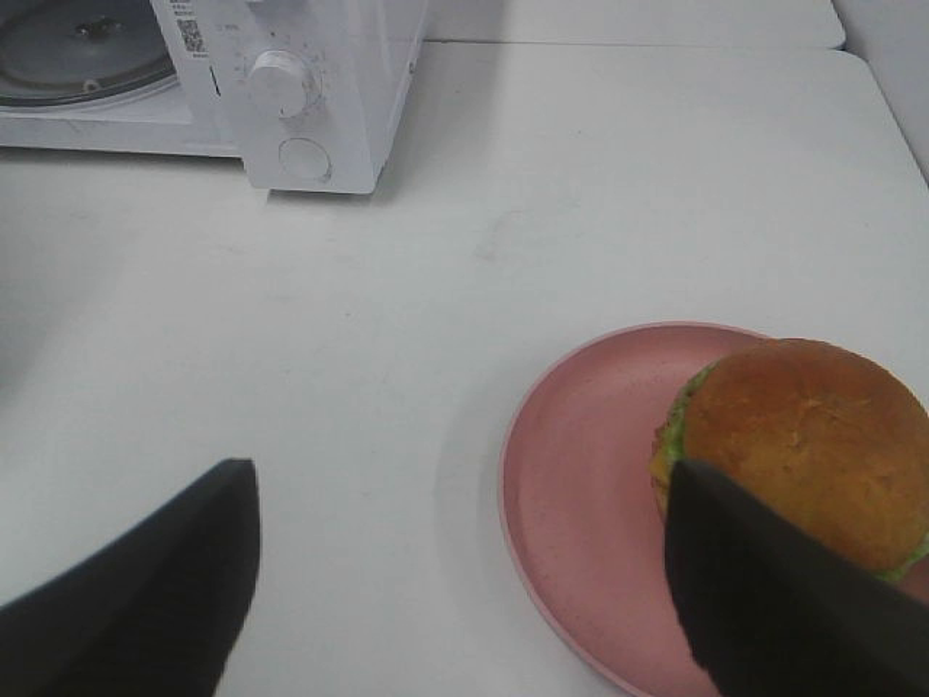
**How far should the hand move laterally to line up with the burger near (x=806, y=443)?
A. left 5 inches
B. right 5 inches**
B

**How far should the hand move laterally to line up with the microwave near (x=336, y=87)?
A. right 3 inches
B. left 3 inches**
B

**Would you say the pink plate near (x=581, y=481) is left or right of the gripper?
A. right
B. left**
A

